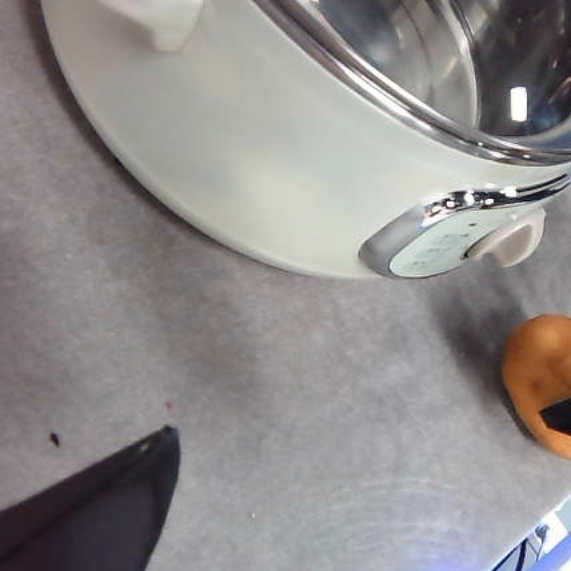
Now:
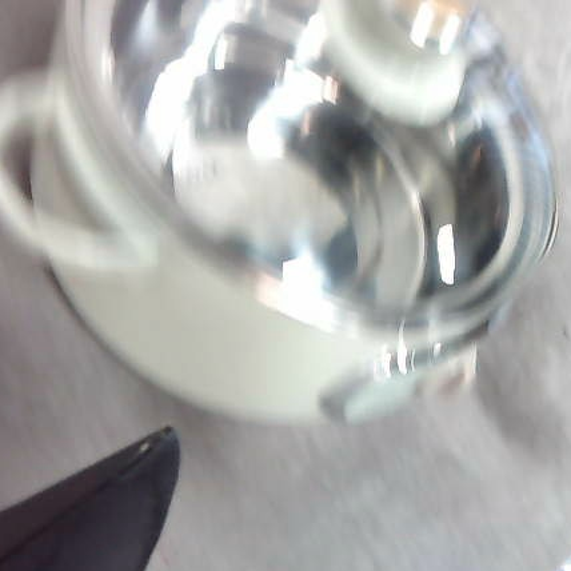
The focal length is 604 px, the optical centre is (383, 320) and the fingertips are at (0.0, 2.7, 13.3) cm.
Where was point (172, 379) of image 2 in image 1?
[197, 216]
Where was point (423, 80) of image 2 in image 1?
out of view
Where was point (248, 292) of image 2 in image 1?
[311, 52]
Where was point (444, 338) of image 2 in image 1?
[520, 180]
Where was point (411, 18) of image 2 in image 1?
out of view
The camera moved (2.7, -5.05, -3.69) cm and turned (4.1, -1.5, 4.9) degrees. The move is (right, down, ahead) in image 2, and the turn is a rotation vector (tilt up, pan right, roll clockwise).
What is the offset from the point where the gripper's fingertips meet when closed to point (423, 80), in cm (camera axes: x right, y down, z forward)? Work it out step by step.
Same point in image 1: out of view, so can't triangulate
Estimated depth ≈ 24.1 cm
Right of the camera = (x - centre x) · depth / focal length = (423 - 383) · 24.1 / 604 = 1.6 cm
Down from the camera = (y - centre y) · depth / focal length = (80 - 320) · 24.1 / 604 = -9.6 cm
From the fingertips = (right, down, depth) - fingertips = (1.6, -9.6, 24.1) - (0.0, 2.7, 13.3) = (1.6, -12.3, 10.8) cm
Between the fingers? no
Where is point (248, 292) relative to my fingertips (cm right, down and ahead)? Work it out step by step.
Same point in image 1: (311, 52)
Lens distortion: small
Without the rotation = (311, 52) rotated by (-4.1, 1.5, -4.9) degrees = (309, 109)
Parallax in y = 109 - 292 = -183 px
Pixels from centre = 109 - 320 = -211 px
Depth = (focal length · move down - pixels from centre · move ahead) / parallax = (604 · (-5.05) - (-211) · (-3.69)) / (-183) = (-3050.2 - 778.59) / (-183) = -3828.79 / (-183) = 20.9 cm
Right of the camera = (x - centre x) · depth / focal length = (248 - 383) · 20.9 / 604 = -4.7 cm
Down from the camera = (y - centre y) · depth / focal length = (292 - 320) · 20.9 / 604 = -1.0 cm
From the fingertips = (right, down, depth) - fingertips = (-4.7, -1.0, 20.9) - (0.0, 2.7, 13.3) = (-4.7, -3.7, 7.6) cm
Between the fingers? no
